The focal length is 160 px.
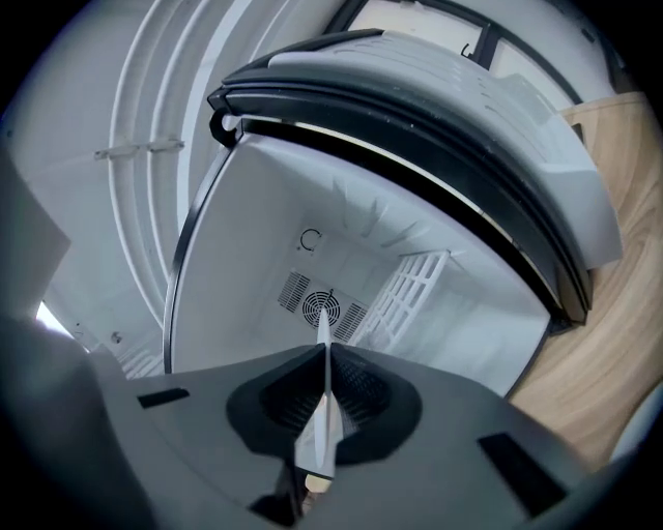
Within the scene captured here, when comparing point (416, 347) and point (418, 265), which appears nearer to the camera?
point (418, 265)

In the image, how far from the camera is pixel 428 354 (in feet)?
0.907

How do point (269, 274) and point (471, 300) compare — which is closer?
point (471, 300)

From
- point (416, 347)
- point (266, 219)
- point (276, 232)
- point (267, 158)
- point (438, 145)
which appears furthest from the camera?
point (416, 347)

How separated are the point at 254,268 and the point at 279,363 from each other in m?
0.225

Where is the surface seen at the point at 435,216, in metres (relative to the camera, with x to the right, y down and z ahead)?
(0.083, -0.041, 0.107)

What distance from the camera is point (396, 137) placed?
7.1cm

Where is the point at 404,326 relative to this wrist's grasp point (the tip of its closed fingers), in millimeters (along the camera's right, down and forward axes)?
(80, 5, 35)

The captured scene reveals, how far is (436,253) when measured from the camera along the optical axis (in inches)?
5.93

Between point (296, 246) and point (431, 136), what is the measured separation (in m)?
0.300

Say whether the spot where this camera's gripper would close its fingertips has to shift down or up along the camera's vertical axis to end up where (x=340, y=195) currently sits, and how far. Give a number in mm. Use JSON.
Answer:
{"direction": "up", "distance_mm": 127}

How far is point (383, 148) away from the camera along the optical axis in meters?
0.084

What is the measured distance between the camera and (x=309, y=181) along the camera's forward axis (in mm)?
152

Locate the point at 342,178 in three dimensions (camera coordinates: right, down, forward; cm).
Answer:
(1.0, -7.5, 12.0)

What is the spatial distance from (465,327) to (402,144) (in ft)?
1.025

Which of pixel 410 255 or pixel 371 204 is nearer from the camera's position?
pixel 371 204

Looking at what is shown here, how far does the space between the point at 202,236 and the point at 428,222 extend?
0.218m

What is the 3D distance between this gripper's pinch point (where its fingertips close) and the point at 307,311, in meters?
0.230

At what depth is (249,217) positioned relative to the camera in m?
0.186

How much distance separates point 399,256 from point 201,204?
0.303 meters

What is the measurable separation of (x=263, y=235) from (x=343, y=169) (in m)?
0.172

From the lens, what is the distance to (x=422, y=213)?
0.364 ft

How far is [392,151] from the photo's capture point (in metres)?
0.082

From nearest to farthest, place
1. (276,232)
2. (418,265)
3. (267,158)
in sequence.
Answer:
(267,158) → (418,265) → (276,232)

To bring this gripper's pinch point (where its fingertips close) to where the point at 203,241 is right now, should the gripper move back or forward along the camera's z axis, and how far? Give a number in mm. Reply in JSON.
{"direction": "forward", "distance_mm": 35}

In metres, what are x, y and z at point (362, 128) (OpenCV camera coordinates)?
(0.019, -0.086, 0.077)

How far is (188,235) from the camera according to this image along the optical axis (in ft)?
0.441
